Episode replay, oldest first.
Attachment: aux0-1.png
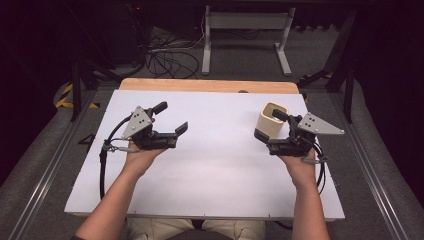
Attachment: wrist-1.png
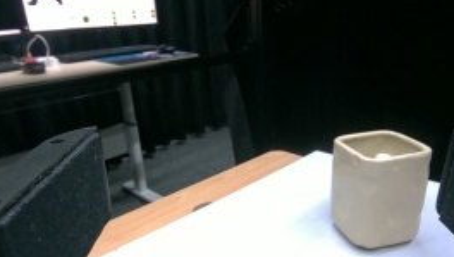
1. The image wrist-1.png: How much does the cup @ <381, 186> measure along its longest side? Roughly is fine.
14 cm
